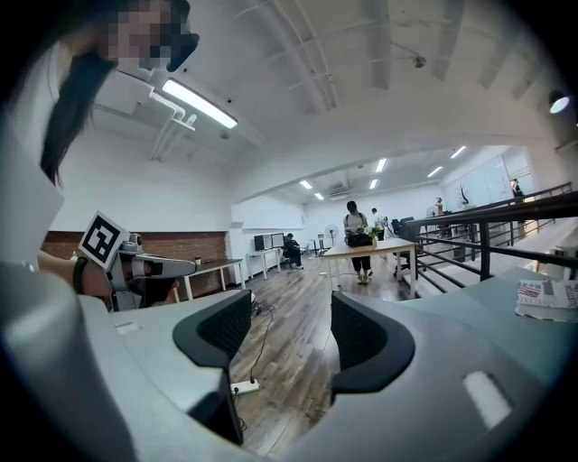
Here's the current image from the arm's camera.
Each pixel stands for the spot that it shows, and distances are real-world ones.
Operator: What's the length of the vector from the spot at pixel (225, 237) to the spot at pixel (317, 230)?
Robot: Looks like 13.0 ft.
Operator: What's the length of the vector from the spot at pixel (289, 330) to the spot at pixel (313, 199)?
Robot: Looks like 17.5 ft.
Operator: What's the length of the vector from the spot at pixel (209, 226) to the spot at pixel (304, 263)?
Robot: Looks like 11.2 ft.
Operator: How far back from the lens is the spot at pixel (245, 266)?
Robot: 11.3 ft from the camera.
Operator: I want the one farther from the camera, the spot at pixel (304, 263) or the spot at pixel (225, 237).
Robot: Farther: the spot at pixel (304, 263)
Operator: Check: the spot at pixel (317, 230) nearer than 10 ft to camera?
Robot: no
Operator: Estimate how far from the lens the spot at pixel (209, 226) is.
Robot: Roughly 9.0 ft from the viewpoint.
